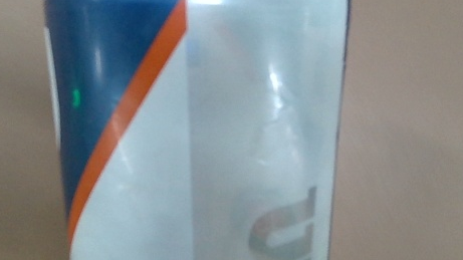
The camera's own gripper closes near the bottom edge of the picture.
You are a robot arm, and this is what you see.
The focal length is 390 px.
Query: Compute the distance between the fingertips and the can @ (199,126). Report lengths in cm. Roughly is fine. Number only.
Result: 9
